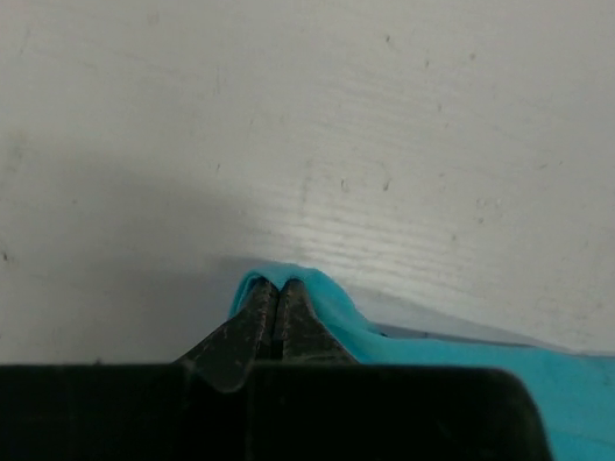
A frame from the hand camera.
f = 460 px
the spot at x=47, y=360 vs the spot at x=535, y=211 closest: spot at x=47, y=360
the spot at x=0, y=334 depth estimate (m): 0.160
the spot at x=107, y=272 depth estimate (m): 0.167
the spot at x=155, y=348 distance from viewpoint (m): 0.169
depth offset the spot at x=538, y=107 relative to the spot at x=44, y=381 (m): 0.164
